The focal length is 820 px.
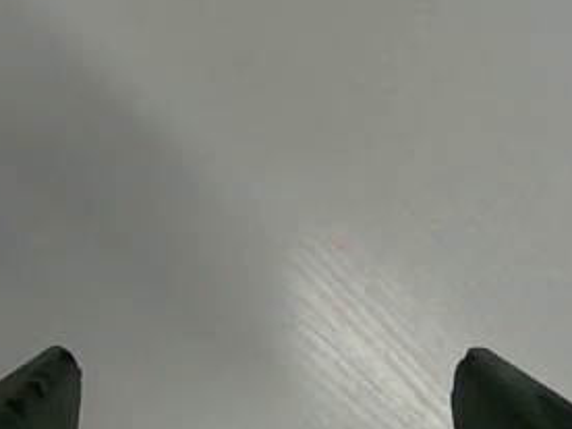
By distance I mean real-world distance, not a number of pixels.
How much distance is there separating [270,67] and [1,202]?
0.433 ft

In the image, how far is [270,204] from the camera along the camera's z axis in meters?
0.36

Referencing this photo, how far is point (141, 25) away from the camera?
0.36m

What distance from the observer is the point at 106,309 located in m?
0.36

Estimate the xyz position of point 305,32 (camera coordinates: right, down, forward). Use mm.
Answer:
(9, -81, 367)

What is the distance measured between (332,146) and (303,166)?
0.02 m

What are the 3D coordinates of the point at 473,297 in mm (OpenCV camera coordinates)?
(85, 38, 369)

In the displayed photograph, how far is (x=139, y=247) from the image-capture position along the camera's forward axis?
1.173 feet

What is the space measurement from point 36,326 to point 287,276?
0.367 ft

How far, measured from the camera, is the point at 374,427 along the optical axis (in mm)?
363

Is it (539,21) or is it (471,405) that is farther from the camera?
(539,21)

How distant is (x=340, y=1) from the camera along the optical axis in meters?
0.37

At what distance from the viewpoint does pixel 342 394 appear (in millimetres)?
363

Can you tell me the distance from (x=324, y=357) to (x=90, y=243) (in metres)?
0.12

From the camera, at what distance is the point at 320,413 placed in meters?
0.36

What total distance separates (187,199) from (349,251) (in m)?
0.07

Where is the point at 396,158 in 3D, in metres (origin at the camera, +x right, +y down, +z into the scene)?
(0.050, -0.025, 0.368)

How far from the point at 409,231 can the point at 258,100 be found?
0.09 metres

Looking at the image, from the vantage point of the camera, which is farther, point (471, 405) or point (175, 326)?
point (175, 326)

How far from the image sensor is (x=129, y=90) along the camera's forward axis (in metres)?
0.36

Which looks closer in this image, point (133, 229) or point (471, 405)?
point (471, 405)
